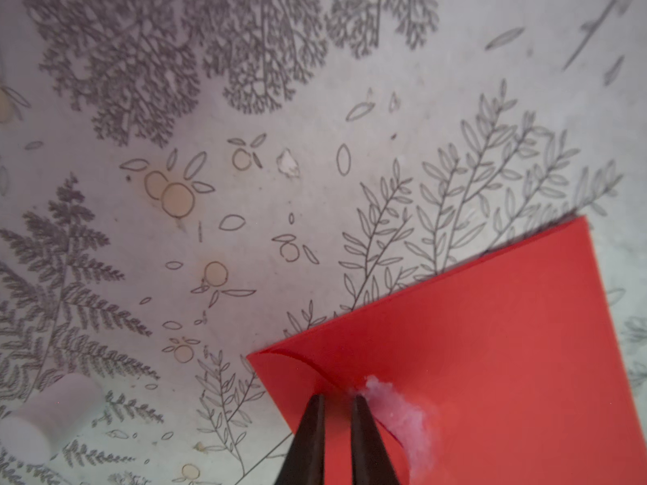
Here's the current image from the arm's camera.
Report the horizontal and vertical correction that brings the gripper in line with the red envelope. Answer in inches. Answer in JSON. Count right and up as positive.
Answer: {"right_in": 1.7, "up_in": 1.1}
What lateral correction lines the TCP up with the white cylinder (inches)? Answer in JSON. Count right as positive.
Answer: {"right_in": -3.9}
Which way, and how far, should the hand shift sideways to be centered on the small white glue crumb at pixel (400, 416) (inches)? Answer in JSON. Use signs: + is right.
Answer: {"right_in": 0.7}
